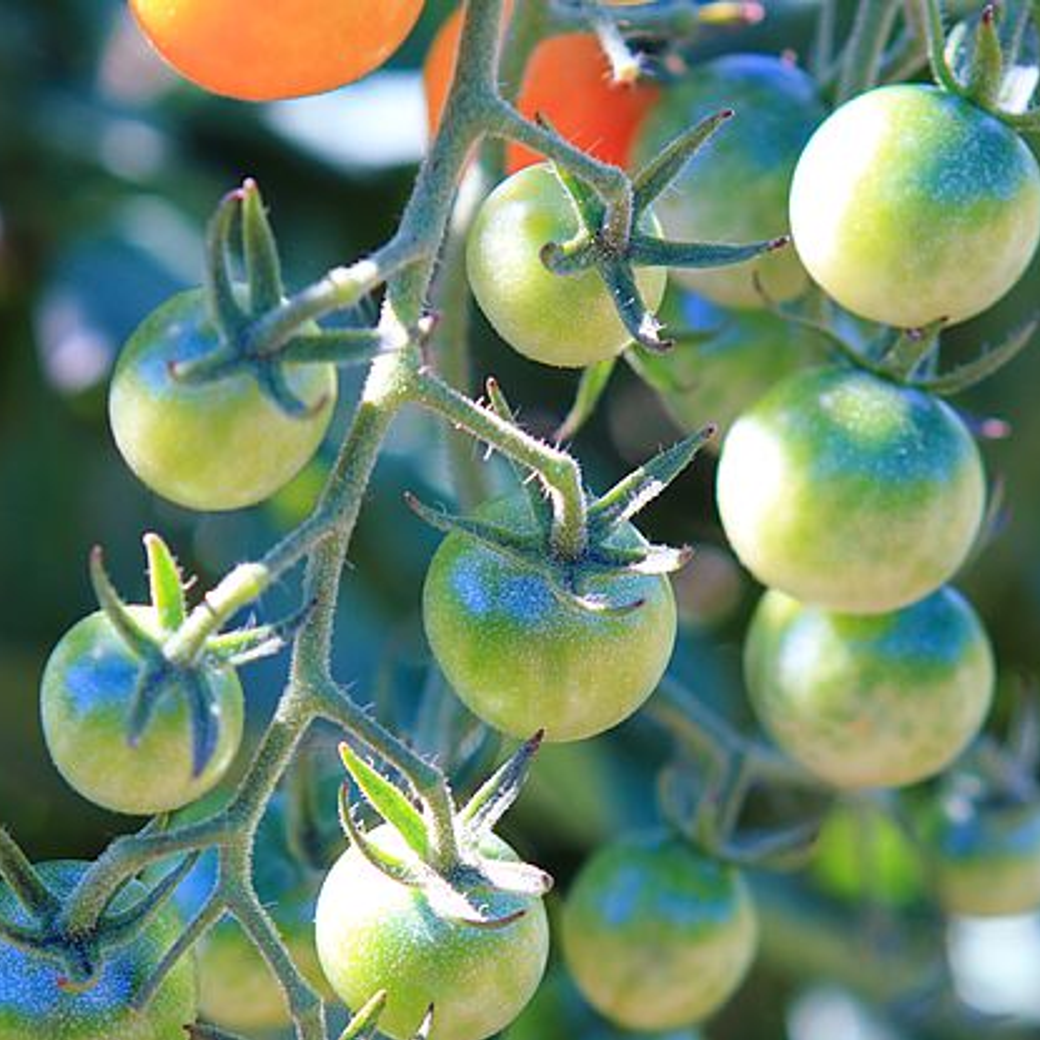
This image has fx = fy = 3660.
Estimate how far from the lens the green calyx near (585, 530) is. (Unit: millimetres) Roughly is fine. Answer: 321
What depth does the camera see the green cherry tomato near (850, 489) at? (Unit: millimetres) Roughly is fine. Answer: 344
Am I right that the green cherry tomato near (850, 489) is wider than 49 mm? (yes/no) Answer: No
